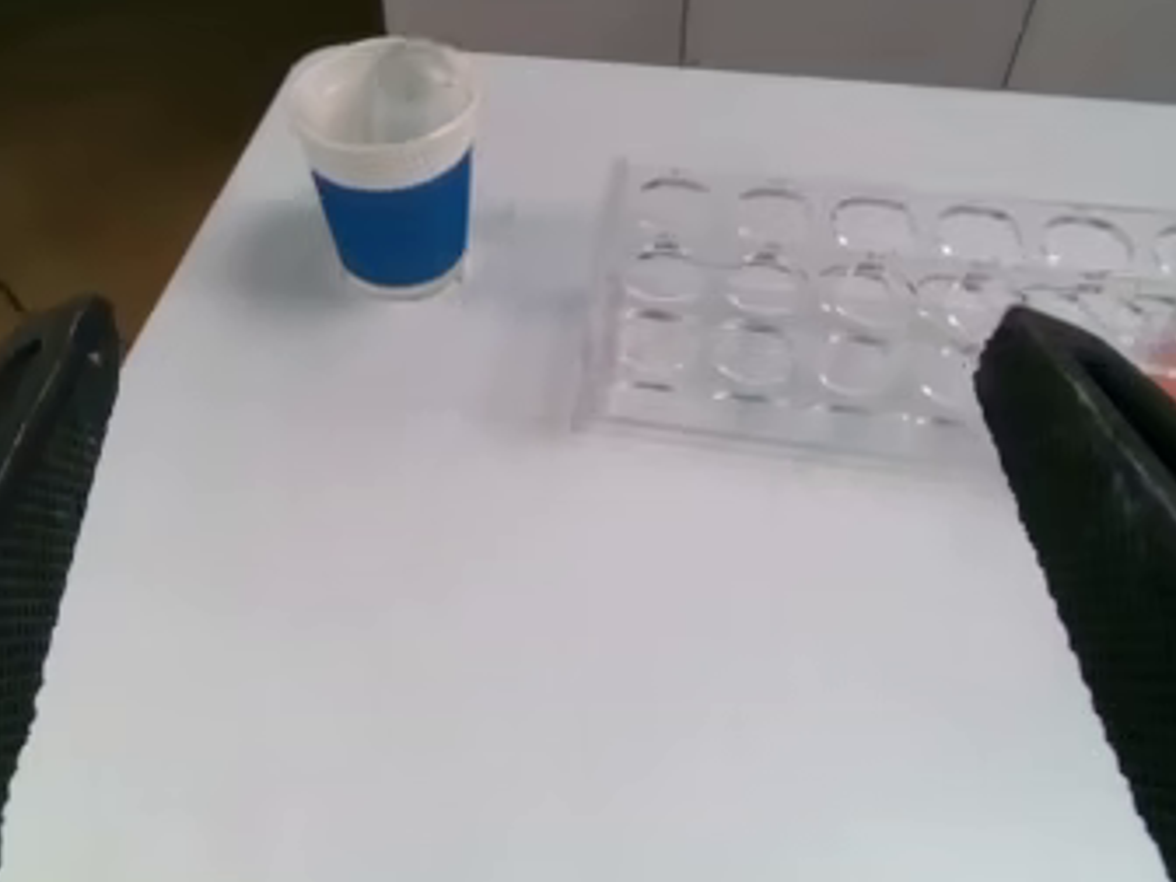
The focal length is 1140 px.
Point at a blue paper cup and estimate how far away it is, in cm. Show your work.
Position in the image: (379, 96)
Endpoints: (383, 40), (383, 295)
Size in the image = 295 - 40 = 255 px
True size ≈ 10.9 cm
Depth = focal length · true size / size in the image = 1140 · 10.9 / 255 = 48.7 cm
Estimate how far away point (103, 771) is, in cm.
37.7
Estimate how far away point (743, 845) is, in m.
0.342
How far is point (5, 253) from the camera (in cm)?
175.0
